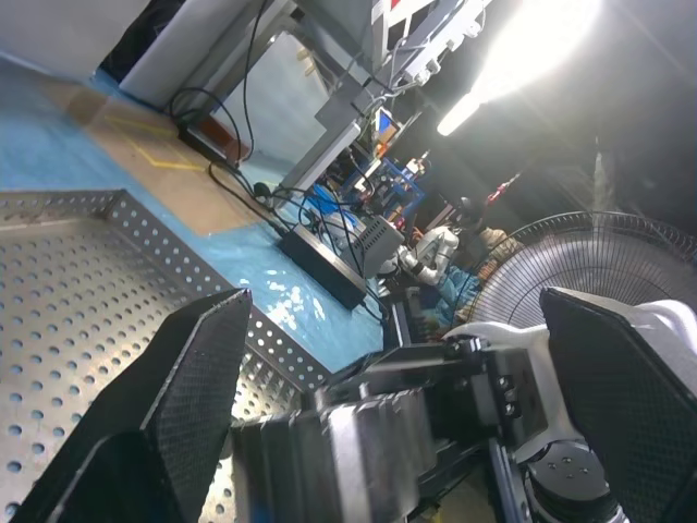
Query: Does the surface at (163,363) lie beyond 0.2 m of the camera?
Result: No
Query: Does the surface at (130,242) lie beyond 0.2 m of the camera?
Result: Yes
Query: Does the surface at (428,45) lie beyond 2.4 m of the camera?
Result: No
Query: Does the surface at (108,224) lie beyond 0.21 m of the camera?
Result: Yes
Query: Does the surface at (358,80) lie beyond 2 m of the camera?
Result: No
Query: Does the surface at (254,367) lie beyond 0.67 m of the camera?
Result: No
